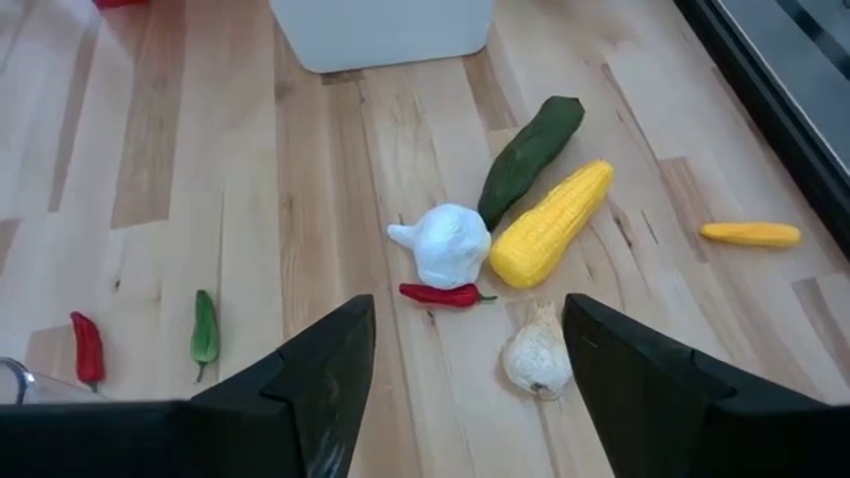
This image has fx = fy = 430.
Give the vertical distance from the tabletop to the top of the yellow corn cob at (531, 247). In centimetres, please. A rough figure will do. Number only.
3
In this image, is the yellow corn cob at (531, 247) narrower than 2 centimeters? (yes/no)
no
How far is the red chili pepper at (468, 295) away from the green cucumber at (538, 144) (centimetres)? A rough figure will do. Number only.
13
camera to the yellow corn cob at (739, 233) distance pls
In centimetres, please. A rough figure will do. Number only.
31
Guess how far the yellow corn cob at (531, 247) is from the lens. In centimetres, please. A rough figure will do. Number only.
28
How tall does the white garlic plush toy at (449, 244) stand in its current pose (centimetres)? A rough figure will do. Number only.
5
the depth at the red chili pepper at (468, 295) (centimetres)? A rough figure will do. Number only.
29
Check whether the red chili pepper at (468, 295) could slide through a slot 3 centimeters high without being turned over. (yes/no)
yes
